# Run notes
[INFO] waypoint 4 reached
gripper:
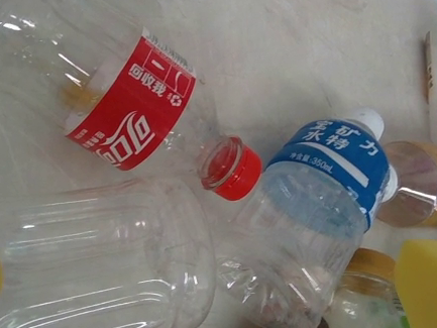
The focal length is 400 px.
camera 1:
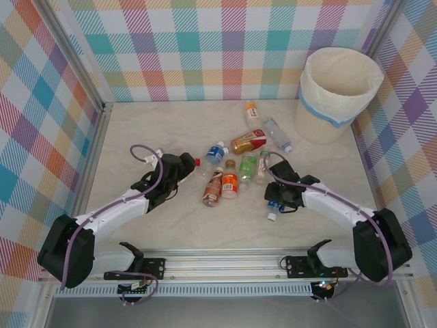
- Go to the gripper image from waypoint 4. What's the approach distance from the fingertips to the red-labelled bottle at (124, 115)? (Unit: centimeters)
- 7.3cm
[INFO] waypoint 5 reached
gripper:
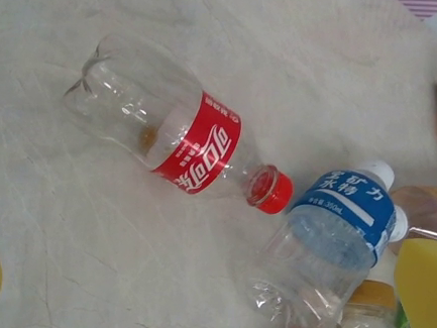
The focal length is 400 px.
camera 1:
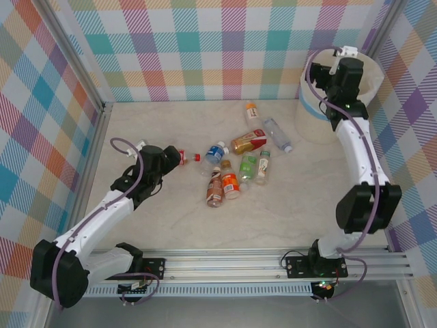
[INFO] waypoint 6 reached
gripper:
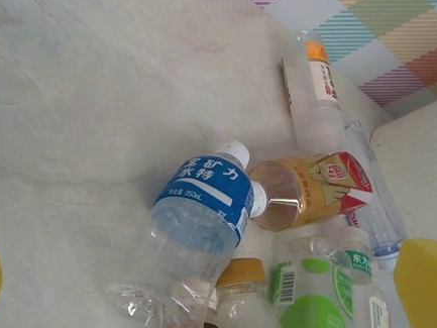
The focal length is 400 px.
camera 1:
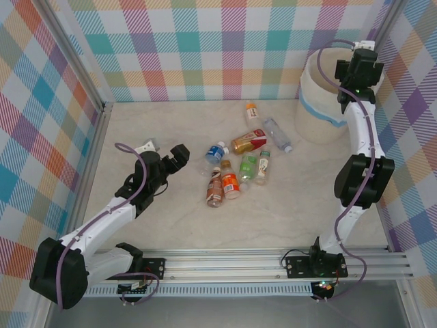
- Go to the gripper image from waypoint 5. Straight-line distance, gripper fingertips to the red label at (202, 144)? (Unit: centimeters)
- 13.5cm
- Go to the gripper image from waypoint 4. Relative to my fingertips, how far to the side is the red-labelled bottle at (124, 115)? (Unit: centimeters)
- 2.8cm to the left
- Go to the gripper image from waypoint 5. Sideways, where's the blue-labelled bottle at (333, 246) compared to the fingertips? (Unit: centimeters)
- 9.1cm to the right
